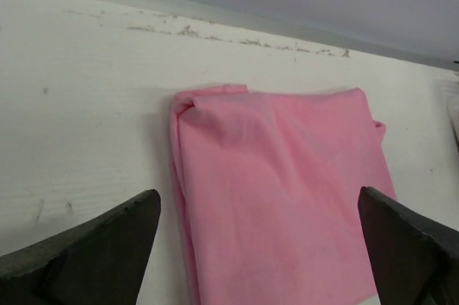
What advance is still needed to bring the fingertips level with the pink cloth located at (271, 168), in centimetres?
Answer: Estimated 10.6 centimetres.
